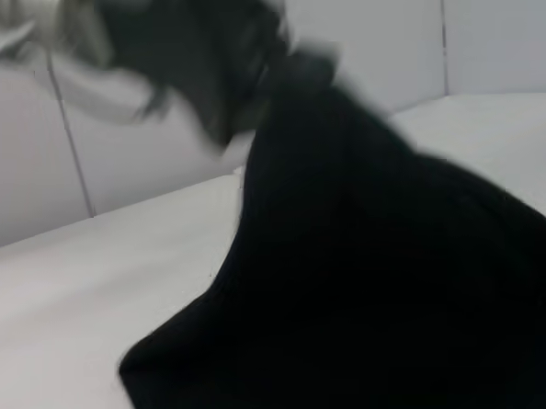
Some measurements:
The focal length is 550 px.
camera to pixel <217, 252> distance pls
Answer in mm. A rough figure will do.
577 mm
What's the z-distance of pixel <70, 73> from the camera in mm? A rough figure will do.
797 mm
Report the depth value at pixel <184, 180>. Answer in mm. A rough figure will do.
922 mm
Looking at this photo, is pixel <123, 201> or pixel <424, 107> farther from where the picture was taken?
pixel <424, 107>
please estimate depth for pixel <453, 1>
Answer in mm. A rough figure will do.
1152 mm
